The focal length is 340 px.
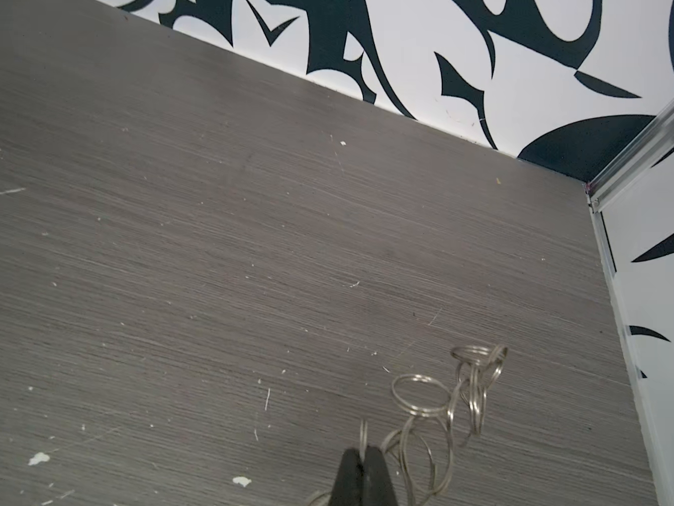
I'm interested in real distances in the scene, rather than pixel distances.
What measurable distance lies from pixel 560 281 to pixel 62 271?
0.541 meters

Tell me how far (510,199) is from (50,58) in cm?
63.4

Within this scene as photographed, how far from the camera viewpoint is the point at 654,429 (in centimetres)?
36.9

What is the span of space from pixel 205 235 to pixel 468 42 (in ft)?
1.432

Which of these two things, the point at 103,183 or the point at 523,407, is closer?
the point at 523,407

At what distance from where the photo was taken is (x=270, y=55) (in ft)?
1.886

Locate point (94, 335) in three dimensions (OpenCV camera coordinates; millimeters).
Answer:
(-199, 65, 293)

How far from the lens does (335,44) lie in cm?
53.6

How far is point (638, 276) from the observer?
0.458 m

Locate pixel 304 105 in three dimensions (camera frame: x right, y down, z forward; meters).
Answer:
(-0.045, -0.200, 0.513)

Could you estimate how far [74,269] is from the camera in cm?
32.1

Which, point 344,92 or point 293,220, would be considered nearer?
point 293,220

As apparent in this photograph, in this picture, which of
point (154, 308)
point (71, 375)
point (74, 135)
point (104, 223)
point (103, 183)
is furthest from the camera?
point (74, 135)

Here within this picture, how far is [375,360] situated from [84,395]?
0.769 ft

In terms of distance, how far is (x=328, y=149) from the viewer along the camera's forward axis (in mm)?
469

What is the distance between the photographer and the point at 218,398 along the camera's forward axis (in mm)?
281

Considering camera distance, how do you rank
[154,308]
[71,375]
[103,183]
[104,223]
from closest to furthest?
1. [71,375]
2. [154,308]
3. [104,223]
4. [103,183]

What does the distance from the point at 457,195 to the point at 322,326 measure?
270 mm

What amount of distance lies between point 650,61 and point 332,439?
0.602m

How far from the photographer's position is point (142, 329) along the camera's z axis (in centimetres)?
30.2

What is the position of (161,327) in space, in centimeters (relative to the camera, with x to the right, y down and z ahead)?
(-15.2, 6.2, 30.6)

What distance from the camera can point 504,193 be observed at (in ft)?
1.610
